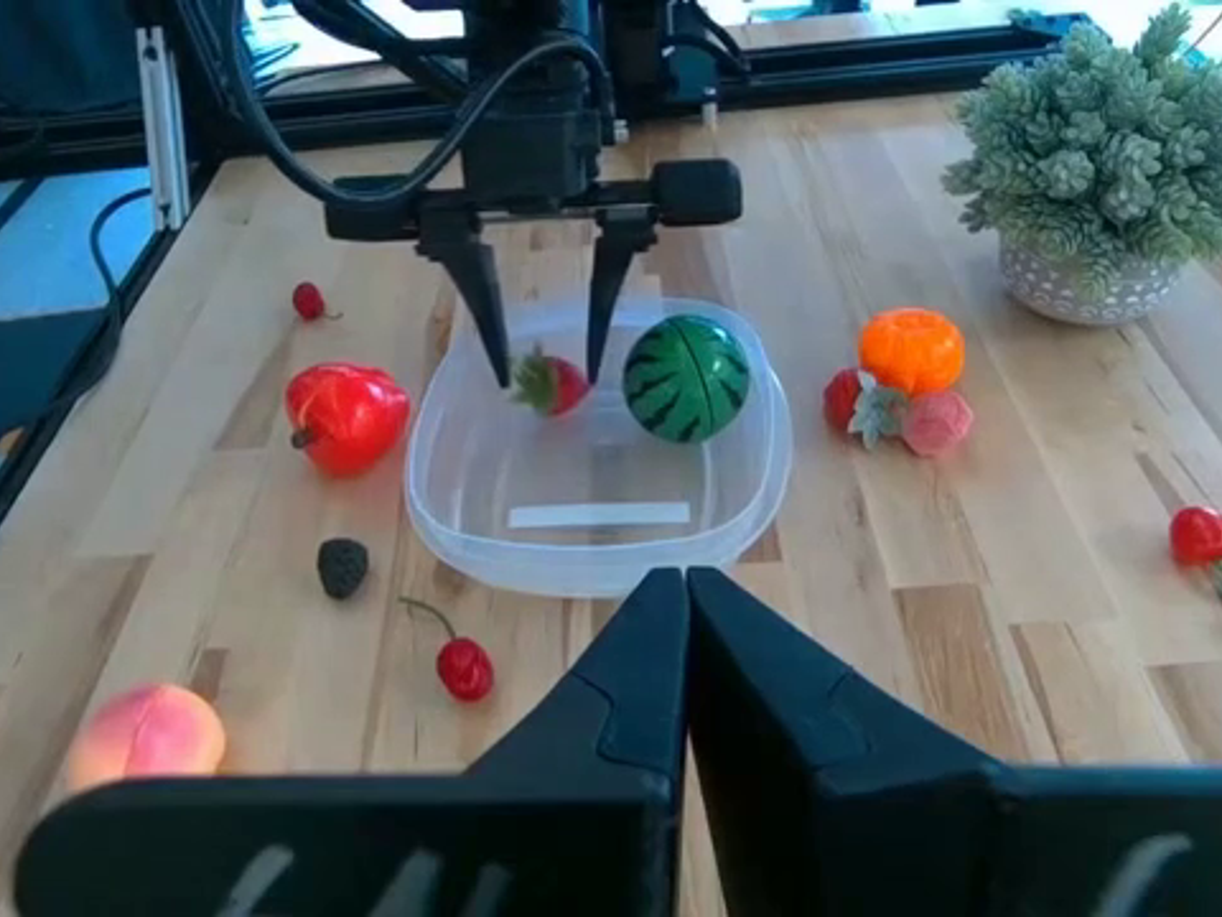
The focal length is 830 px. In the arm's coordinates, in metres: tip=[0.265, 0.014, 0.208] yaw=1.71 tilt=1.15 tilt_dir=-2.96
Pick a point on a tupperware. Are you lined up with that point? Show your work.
Tupperware: pixel (594, 485)
Going straight down, the gripper lands: below the image
Error right in the image ≈ -0.041 m
Error up in the image ≈ 0.227 m
Image right, in the arm's axes = (cos(yaw), sin(yaw)) = (cos(1.71), sin(1.71)) = (-0.139, 0.990)
Image up, in the arm's axes = (-sin(yaw), cos(yaw)) = (-0.990, -0.139)
Move = error right × image right + error up × image up = -0.041 × (-0.139, 0.990) + 0.227 × (-0.990, -0.139) = (-0.219, -0.072) m
Goal = tip + move = (0.265, 0.014) + (-0.219, -0.072) = (0.046, -0.058) m
Length of the move = √((-0.219)² + (-0.072)²) = 0.231 m
Lined up (within 0.02 m)? 0.231 ≥ 0.02, so no
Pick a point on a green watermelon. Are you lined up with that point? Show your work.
Green watermelon: pixel (681, 373)
Going straight down, the gripper lands: below the image
Error right in the image ≈ 0.006 m
Error up in the image ≈ 0.234 m
Image right, in the arm's axes = (cos(yaw), sin(yaw)) = (cos(1.71), sin(1.71)) = (-0.139, 0.990)
Image up, in the arm's axes = (-sin(yaw), cos(yaw)) = (-0.990, -0.139)
Move = error right × image right + error up × image up = 0.006 × (-0.139, 0.990) + 0.234 × (-0.990, -0.139) = (-0.232, -0.027) m
Goal = tip + move = (0.265, 0.014) + (-0.232, -0.027) = (0.033, -0.013) m
Length of the move = √((-0.232)² + (-0.027)²) = 0.234 m
Lined up (within 0.02 m)? 0.234 ≥ 0.02, so no
